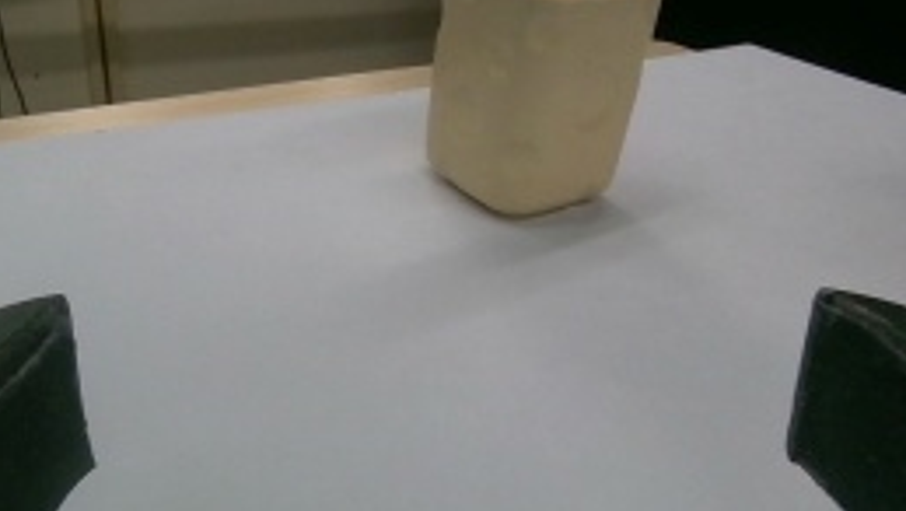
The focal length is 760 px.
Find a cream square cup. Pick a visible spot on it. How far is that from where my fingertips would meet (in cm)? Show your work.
Where the fingertips would meet: pixel (430, 317), depth ≈ 11.2 cm
Cream square cup: pixel (536, 64), depth ≈ 33.0 cm
Ahead = object depth − fingertip depth = 33.0 − 11.2 = 21.8 cm
Right of the fingertips ≈ 6.7 cm
Down from the fingertips ≈ -9.7 cm
Distance = √(ahead² + right² + down²) = √(21.8² + 6.7² + (-9.7)²) = 24.8 cm
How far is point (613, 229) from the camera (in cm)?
37.5
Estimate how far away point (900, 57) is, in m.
0.923
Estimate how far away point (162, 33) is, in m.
1.531
